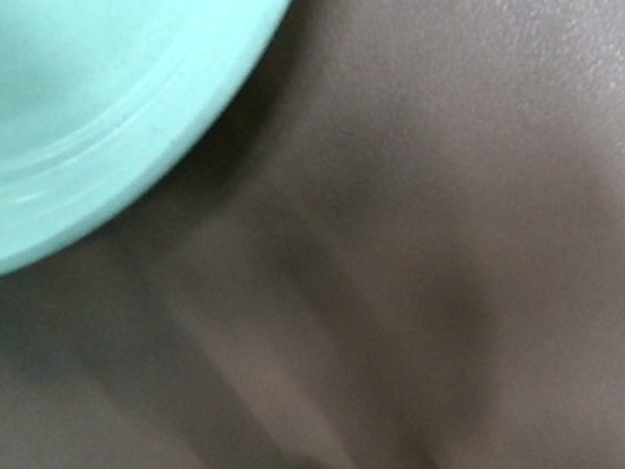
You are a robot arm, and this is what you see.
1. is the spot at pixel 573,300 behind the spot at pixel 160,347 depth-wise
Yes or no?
no
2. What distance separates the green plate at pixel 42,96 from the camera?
approximately 5.9 in
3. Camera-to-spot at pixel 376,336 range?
approximately 5.8 in
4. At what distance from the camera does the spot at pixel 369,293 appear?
approximately 5.7 in
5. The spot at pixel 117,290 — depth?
approximately 6.2 in
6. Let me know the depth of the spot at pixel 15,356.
approximately 6.6 in
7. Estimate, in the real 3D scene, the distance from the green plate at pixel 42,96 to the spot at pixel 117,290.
approximately 1.7 in
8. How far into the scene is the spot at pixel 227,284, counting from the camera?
approximately 6.0 in
